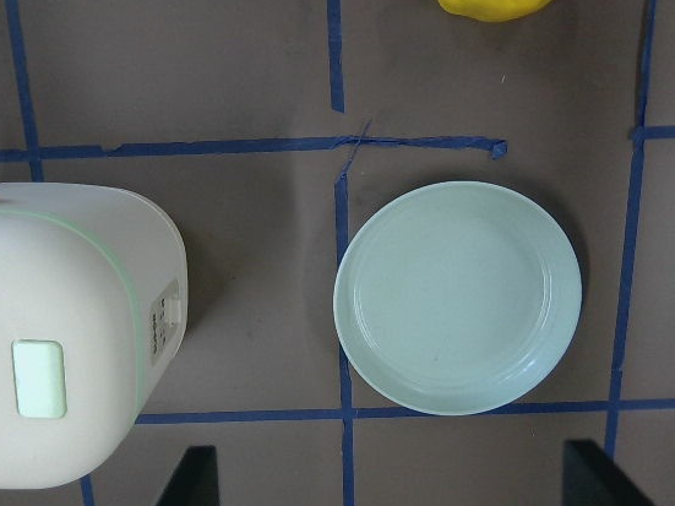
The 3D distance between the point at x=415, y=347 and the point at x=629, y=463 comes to 23.6 centimetres.
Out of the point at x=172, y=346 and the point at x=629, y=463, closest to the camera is the point at x=172, y=346.
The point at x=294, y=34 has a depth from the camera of 43.2 centimetres.
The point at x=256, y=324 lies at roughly 49.2 centimetres from the camera.
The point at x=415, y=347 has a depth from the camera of 48.7 centimetres.
